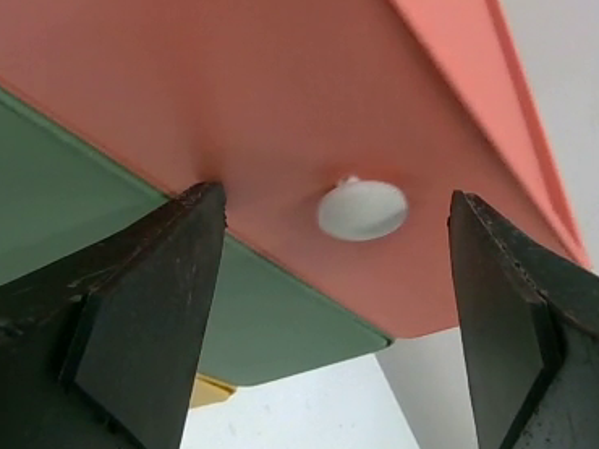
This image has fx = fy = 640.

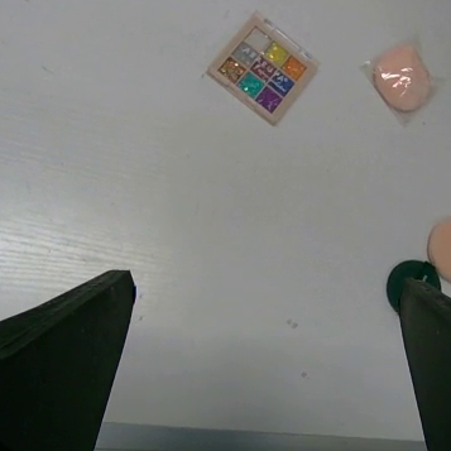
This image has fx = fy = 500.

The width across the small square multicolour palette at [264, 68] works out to 7.2 cm.
